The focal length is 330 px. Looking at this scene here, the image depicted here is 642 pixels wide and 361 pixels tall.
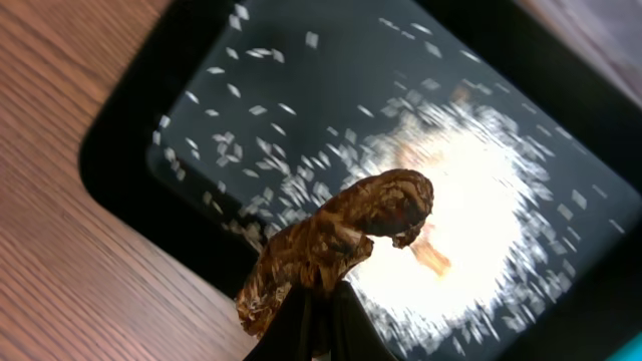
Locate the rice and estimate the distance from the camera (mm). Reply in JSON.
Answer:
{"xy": [483, 201], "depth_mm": 183}

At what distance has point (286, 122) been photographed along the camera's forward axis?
182mm

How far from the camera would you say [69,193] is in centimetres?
19.9

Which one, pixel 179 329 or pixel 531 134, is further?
pixel 179 329

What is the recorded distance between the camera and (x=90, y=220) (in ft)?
0.661

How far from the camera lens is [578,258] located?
18.9cm

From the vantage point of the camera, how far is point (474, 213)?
7.27 inches

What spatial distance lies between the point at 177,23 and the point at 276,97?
5.8 cm

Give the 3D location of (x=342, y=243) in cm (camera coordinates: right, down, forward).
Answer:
(0.5, 1.6, 8.7)

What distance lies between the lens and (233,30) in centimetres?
17.5

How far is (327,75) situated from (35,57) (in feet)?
0.550

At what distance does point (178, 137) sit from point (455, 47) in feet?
0.527

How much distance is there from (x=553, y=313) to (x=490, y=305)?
0.036 metres

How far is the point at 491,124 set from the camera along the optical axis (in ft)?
0.579

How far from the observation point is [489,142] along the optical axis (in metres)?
0.178

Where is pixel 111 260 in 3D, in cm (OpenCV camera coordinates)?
(-13.4, 5.0, 20.6)

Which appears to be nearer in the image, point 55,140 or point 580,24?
point 580,24
